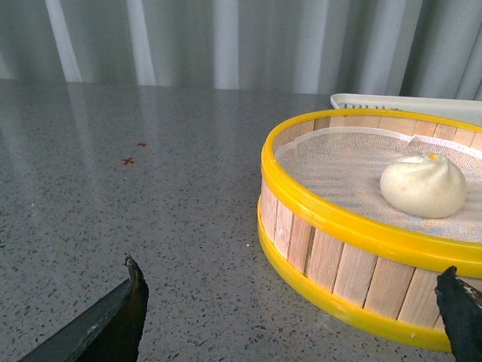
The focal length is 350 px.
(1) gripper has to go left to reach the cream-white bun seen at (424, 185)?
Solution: no
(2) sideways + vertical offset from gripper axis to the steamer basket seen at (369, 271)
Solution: 48mm right, then 45mm down.
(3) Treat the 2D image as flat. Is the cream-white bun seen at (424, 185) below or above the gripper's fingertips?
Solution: Above.
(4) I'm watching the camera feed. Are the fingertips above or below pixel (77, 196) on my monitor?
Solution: Below.
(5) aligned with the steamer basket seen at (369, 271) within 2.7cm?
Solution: no
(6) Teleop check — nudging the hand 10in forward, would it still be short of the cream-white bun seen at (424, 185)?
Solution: no
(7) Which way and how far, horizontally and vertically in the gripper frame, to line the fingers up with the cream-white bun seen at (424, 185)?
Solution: 106mm right, then 34mm down.
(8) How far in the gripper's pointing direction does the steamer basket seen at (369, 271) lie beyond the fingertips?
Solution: Approx. 60mm.
